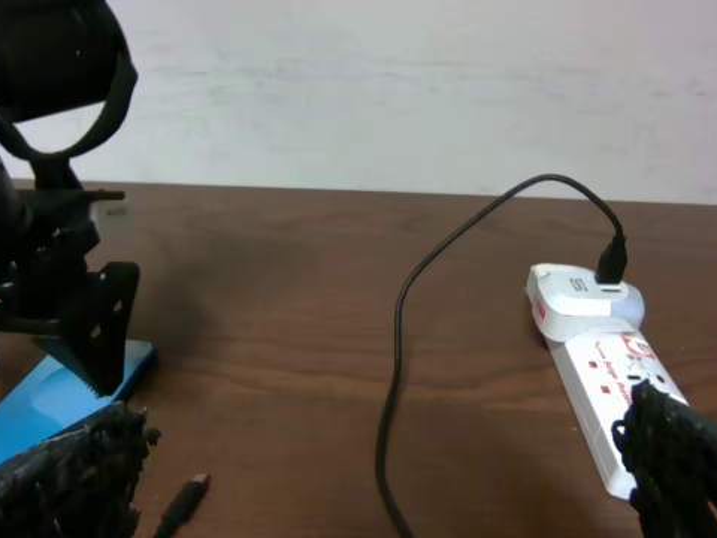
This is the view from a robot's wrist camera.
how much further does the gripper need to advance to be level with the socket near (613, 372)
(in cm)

17.3 cm

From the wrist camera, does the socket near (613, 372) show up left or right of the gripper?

right

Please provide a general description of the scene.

A brown wooden-looking table stands before a pale wall, with dark robotic parts visible at the left and along the lower edges. A cable runs across the table to an adapter on a power strip at the right. A flat blue object lies at the left, near the end of another cable.

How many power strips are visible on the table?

There is one power strip visible on the table.

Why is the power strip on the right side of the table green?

It is white, not green.

